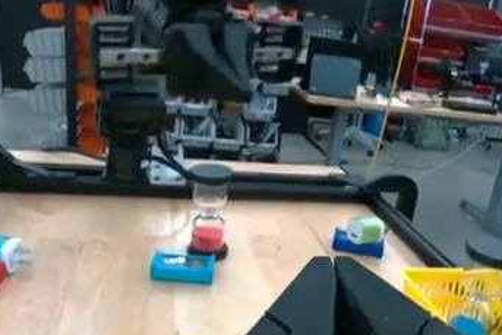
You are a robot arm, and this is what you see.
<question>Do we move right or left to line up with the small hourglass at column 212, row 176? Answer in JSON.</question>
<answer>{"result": "left"}</answer>
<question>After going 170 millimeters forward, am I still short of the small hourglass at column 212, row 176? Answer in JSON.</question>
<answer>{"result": true}</answer>
